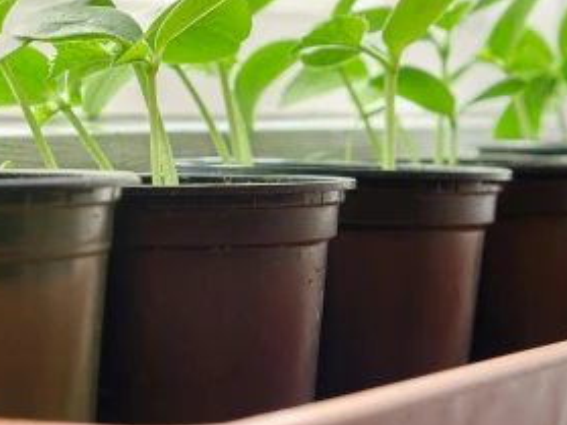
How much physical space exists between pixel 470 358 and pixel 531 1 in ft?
0.77

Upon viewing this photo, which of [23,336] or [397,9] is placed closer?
[23,336]

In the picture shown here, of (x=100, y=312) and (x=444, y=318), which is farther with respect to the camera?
(x=444, y=318)

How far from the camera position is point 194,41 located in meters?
0.63

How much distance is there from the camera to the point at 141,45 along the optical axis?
57 cm

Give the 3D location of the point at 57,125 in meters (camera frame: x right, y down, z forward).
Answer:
(-0.11, -0.04, 0.84)

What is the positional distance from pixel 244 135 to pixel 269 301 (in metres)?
0.19

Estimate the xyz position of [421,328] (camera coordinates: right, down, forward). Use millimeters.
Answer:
(53, 44, 669)

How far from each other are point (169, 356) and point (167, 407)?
2 centimetres

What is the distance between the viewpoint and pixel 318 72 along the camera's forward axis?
2.67 ft

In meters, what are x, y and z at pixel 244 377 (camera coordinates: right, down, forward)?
(-0.01, 0.05, 0.56)

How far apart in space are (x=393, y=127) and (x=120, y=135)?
0.16 m

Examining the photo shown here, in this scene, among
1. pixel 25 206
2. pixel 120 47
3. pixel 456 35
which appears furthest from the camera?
pixel 456 35

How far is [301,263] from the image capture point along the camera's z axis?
0.58 m

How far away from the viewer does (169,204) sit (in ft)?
1.81

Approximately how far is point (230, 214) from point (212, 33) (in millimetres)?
102

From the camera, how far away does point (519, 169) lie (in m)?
0.77

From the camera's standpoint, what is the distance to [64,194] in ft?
1.61

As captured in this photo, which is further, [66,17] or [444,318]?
[444,318]

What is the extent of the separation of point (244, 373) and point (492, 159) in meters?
0.31

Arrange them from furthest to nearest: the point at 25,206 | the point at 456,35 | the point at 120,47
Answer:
the point at 456,35
the point at 120,47
the point at 25,206

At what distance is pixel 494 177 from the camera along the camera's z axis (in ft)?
2.28

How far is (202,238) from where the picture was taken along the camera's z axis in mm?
556
